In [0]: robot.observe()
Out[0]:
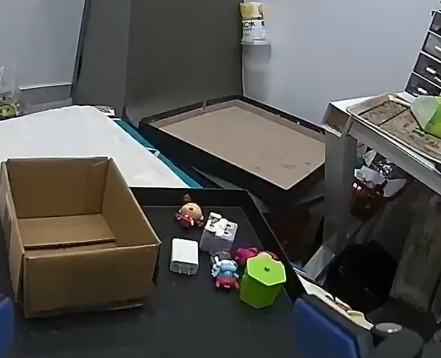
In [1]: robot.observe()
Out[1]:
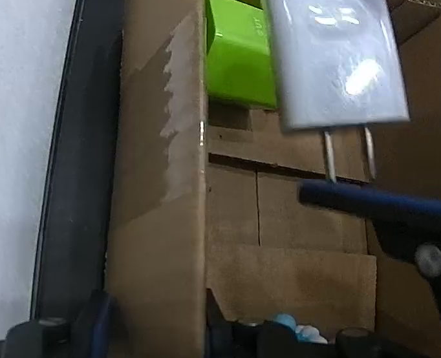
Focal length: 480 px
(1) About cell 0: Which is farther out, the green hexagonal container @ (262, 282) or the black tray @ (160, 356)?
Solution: the green hexagonal container
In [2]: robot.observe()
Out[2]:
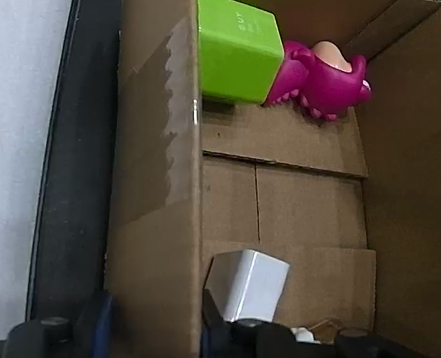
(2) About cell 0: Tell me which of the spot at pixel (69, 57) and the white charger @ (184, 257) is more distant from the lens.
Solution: the spot at pixel (69, 57)
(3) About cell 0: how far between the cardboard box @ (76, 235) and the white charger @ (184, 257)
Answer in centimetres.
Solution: 15.5 cm
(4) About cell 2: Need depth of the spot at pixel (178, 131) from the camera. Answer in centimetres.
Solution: 13.7 cm
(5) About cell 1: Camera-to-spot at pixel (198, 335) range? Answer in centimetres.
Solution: 11.5 cm
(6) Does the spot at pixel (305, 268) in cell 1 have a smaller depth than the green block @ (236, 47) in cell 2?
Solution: no
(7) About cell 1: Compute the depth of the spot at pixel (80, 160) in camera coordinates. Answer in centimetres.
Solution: 22.3 cm
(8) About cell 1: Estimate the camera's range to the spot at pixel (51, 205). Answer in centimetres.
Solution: 21.1 cm
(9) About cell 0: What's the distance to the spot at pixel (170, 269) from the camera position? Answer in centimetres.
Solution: 65.9 cm
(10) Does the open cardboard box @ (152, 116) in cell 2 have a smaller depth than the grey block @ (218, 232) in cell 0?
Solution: yes
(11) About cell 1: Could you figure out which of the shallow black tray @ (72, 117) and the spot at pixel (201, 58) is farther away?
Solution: the shallow black tray @ (72, 117)
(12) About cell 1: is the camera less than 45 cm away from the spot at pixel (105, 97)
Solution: yes
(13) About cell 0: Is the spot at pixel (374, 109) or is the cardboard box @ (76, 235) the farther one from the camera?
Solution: the spot at pixel (374, 109)
